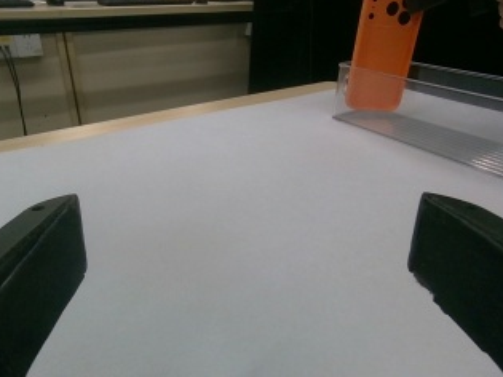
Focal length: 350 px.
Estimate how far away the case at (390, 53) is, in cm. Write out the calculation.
Actual size: about 7.2 cm
Endpoints: (355, 46), (411, 58)
Size in pixels = sqrt((411 - 355)^2 + (58 - 46)^2) = 57 px
Depth = focal length * actual size / size in pixels = 350 * 7.2 / 57 = 44.2 cm
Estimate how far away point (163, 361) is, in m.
0.173
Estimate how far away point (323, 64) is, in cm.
145.8
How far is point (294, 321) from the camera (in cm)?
19.4
